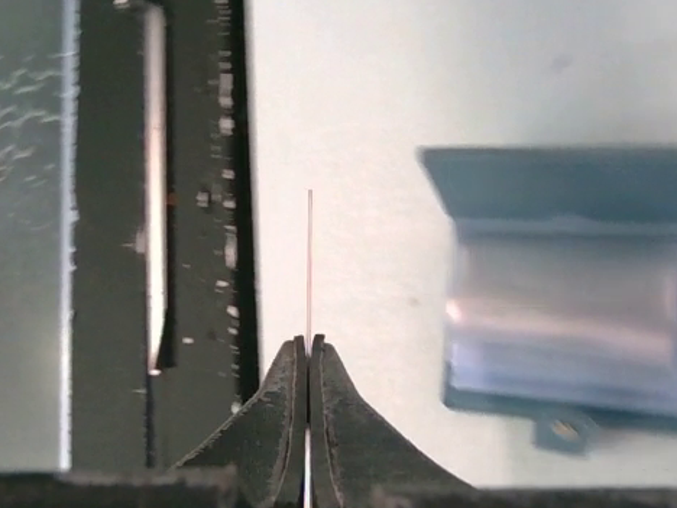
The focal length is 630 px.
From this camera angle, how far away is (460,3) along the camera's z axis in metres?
0.33

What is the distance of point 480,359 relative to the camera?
0.28 meters

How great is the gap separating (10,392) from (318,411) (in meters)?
0.37

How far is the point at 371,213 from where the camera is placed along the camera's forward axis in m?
0.33

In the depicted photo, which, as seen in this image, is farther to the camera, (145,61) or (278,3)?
(145,61)

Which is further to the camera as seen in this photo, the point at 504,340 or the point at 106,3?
the point at 106,3

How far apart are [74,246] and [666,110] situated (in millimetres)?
340

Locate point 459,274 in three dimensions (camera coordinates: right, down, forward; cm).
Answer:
(5.6, 1.0, 29.3)

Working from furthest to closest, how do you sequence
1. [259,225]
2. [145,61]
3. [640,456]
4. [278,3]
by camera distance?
[145,61]
[278,3]
[259,225]
[640,456]

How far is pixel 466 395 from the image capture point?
0.29m

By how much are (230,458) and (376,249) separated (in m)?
0.25

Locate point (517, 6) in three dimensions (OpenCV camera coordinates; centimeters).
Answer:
(8.9, -12.3, 32.0)

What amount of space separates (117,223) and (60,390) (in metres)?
0.11

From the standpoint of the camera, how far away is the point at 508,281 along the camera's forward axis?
28.4cm

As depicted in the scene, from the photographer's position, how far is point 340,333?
32.4cm

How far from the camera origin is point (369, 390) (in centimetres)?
31.3

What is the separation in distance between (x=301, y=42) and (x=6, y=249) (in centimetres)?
24.4

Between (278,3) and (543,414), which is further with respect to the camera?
(278,3)

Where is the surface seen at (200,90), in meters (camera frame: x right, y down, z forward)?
(-0.085, -0.100, 0.384)

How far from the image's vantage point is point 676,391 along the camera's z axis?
0.841 ft

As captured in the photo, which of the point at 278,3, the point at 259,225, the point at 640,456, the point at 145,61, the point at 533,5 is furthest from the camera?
the point at 145,61

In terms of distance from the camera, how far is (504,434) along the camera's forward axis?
28.5cm

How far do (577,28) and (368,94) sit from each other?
0.352 feet
